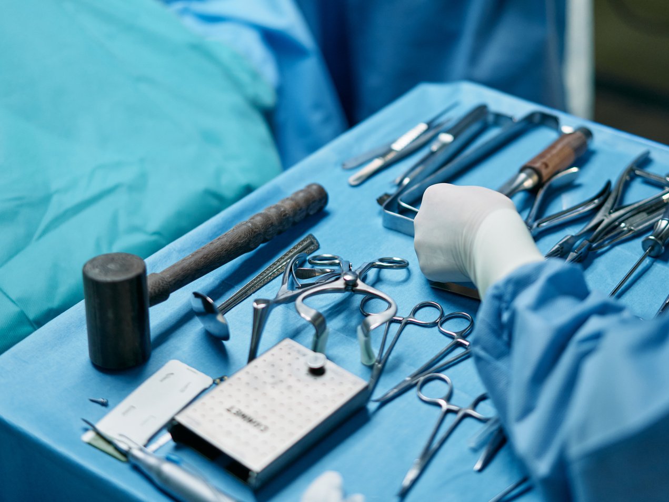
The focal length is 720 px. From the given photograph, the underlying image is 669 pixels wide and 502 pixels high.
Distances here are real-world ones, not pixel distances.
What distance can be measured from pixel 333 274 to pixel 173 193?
15.0 inches

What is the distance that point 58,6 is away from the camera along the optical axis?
1.24m

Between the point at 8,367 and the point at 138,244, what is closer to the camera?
the point at 8,367

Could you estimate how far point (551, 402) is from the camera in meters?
0.56

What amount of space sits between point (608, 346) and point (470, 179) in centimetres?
62

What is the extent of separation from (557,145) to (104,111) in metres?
0.73

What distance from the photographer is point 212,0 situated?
1.52 metres

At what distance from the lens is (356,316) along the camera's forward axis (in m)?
0.85

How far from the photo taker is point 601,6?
3278 mm

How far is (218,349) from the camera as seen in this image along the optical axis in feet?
2.65

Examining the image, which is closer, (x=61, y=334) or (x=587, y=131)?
(x=61, y=334)

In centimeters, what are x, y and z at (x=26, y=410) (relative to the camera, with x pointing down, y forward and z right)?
(16, 73, -31)

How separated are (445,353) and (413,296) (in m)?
0.11

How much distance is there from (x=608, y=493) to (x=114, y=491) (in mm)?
425

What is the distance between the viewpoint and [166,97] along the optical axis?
1.27 meters

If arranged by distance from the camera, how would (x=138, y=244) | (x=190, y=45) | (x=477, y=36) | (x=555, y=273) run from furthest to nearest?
(x=477, y=36) > (x=190, y=45) > (x=138, y=244) > (x=555, y=273)

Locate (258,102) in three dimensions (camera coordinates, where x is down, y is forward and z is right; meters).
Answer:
(-0.29, 1.41, -0.15)

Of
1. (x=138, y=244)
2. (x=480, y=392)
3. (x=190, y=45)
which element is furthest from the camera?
(x=190, y=45)

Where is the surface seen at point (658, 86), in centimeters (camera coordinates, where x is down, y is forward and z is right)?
(-67, 293, 132)

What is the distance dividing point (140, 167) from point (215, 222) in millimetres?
209

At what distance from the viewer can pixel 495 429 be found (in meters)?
0.69

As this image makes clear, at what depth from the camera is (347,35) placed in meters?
1.97
